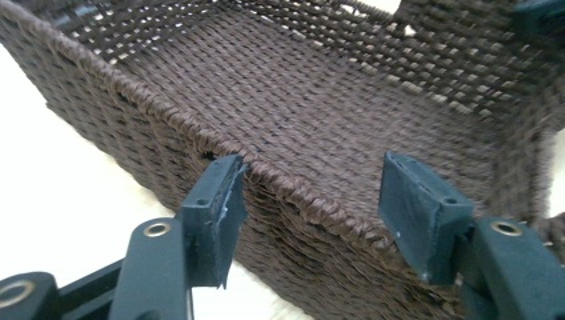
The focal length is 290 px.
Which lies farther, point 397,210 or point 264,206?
point 264,206

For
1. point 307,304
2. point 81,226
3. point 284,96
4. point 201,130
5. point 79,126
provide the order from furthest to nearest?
point 284,96 → point 79,126 → point 81,226 → point 307,304 → point 201,130

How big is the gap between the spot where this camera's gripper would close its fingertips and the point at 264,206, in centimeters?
2.1

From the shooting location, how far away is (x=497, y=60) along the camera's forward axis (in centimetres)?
26.6

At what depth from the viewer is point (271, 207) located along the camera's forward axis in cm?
11.4

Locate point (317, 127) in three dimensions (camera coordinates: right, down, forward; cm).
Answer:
(3.2, -3.0, 26.8)

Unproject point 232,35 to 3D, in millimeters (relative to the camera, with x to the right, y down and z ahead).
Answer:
(-61, -150, 347)

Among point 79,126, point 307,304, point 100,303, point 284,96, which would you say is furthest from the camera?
point 284,96

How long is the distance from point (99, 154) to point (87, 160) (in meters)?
0.010

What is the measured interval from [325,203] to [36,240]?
21.5 centimetres

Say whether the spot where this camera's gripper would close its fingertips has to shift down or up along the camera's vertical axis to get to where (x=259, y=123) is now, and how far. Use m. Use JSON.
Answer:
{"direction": "up", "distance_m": 0.041}

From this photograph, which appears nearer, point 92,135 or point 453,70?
point 92,135

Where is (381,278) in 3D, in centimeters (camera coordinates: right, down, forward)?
(3.3, 3.9, 9.6)

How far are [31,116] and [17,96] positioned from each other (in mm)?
34

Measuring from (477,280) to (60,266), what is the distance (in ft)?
0.761

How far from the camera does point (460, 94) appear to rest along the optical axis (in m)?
0.294

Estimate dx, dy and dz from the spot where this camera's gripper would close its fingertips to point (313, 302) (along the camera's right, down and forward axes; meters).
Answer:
(0.008, 0.075, 0.054)

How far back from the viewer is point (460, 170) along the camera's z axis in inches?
9.82

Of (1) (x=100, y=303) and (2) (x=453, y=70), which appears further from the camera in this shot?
(2) (x=453, y=70)

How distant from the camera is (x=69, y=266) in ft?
0.623

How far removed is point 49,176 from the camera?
0.227m

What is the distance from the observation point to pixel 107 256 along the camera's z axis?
0.643ft

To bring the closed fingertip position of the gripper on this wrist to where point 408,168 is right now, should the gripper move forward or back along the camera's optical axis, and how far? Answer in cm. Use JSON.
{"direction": "back", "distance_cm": 2.7}

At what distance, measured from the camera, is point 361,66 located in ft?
1.084

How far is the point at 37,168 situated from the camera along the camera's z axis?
9.06 inches

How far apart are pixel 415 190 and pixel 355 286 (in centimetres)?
5.5

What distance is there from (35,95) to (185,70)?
14.3 centimetres
